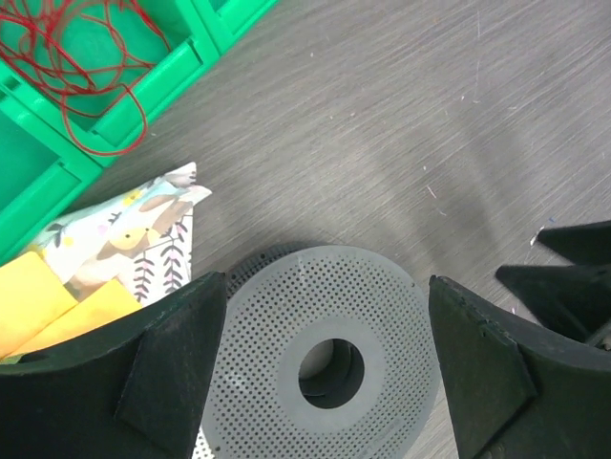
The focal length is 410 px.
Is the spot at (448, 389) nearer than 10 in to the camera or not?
Yes
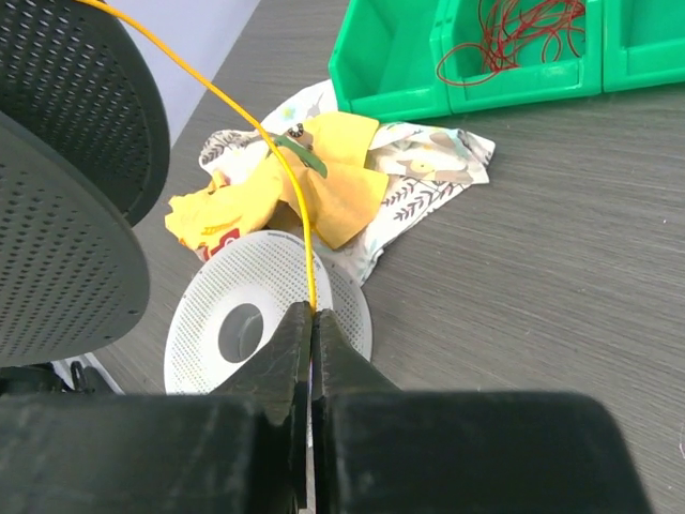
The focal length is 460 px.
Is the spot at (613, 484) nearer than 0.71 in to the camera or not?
No
